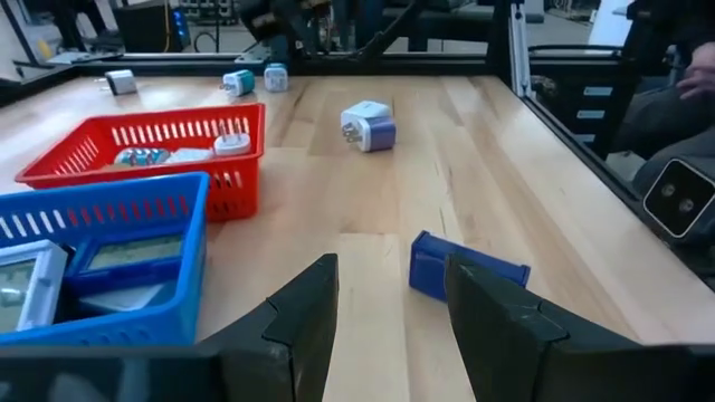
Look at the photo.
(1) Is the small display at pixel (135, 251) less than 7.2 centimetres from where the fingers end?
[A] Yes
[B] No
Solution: [B] No
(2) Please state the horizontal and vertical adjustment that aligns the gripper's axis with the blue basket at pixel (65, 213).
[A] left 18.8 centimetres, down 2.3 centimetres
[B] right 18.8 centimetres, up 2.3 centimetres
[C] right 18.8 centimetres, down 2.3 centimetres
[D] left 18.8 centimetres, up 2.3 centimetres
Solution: [A] left 18.8 centimetres, down 2.3 centimetres
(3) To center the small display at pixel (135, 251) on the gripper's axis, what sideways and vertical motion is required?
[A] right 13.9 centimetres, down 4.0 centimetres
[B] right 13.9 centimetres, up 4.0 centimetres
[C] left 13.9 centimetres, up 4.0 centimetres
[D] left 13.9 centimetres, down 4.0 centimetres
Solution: [D] left 13.9 centimetres, down 4.0 centimetres
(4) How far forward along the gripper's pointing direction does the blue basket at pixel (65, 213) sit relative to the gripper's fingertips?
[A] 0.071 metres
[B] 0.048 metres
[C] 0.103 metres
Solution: [C] 0.103 metres
